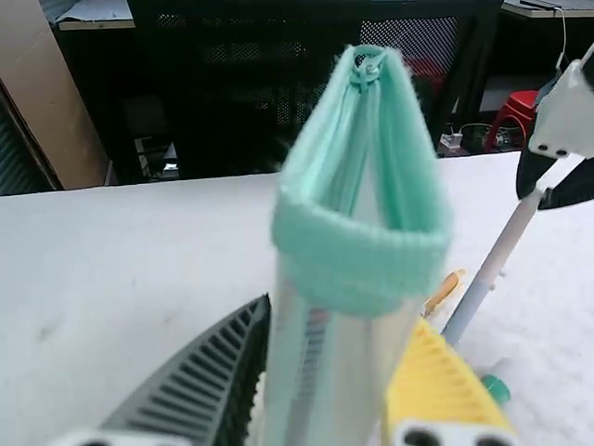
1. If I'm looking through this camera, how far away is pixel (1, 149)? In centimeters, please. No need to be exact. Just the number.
83
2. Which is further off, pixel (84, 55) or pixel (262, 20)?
pixel (84, 55)
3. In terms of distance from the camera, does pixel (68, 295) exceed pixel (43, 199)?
Nope
